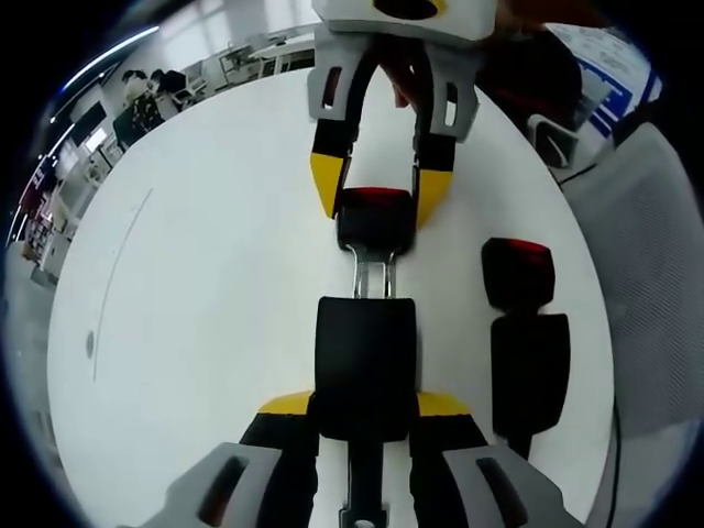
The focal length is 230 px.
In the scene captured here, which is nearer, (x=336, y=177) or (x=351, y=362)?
(x=351, y=362)

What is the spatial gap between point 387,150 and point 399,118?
77 mm

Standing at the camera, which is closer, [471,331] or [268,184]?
[471,331]

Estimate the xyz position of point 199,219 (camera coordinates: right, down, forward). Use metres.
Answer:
(-0.162, -0.059, 0.188)

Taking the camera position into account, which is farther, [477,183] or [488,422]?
[477,183]

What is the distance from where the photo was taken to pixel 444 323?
0.457ft

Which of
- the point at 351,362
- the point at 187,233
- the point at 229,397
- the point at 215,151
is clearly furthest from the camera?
the point at 215,151

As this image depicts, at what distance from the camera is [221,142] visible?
0.811 ft

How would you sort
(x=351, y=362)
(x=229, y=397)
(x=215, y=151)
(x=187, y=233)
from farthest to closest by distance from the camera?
(x=215, y=151) > (x=187, y=233) > (x=229, y=397) > (x=351, y=362)

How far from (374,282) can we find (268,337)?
0.260 feet

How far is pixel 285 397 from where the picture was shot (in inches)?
3.61

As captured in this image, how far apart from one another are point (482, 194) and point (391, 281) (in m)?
0.12

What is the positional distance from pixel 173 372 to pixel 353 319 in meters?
0.16

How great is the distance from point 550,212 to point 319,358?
24.7 cm

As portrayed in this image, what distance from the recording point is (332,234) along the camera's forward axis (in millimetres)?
169

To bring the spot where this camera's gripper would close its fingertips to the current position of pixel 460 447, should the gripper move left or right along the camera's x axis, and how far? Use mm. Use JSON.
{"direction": "right", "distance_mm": 28}

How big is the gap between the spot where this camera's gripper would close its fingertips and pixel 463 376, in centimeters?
6.1

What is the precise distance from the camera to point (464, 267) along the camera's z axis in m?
0.15

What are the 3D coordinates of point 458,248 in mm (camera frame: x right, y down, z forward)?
(72, -22, 160)

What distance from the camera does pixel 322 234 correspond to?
170 millimetres

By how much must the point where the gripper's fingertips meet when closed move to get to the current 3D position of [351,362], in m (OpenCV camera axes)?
(-0.008, -0.019, -0.013)

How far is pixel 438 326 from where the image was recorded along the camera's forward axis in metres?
0.14

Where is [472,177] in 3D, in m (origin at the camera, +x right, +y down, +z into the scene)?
(0.107, -0.096, 0.190)

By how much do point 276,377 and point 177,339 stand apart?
0.10 meters

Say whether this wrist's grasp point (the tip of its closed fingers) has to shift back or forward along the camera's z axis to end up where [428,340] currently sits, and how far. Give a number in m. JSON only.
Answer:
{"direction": "forward", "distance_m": 0.021}

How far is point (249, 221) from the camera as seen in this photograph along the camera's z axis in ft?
0.59

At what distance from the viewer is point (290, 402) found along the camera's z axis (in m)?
0.09
